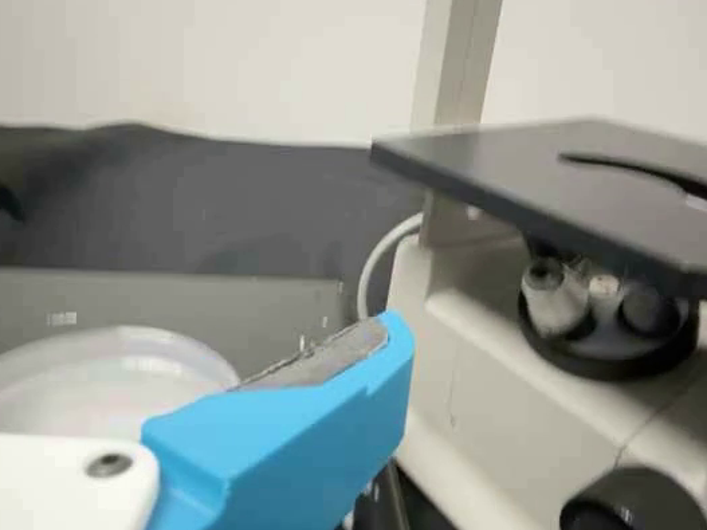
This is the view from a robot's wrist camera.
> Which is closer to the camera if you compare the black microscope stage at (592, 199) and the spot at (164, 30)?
the black microscope stage at (592, 199)
